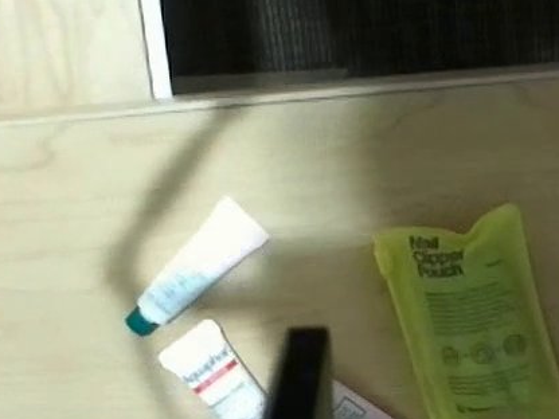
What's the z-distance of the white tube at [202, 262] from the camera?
42 cm
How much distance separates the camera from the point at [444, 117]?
40 cm
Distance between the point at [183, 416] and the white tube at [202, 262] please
8 cm
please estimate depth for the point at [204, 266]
42 cm
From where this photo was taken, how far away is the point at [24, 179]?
42 cm
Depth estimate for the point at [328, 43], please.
120 cm
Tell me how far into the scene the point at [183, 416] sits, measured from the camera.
44 cm
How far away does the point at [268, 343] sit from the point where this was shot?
43 cm
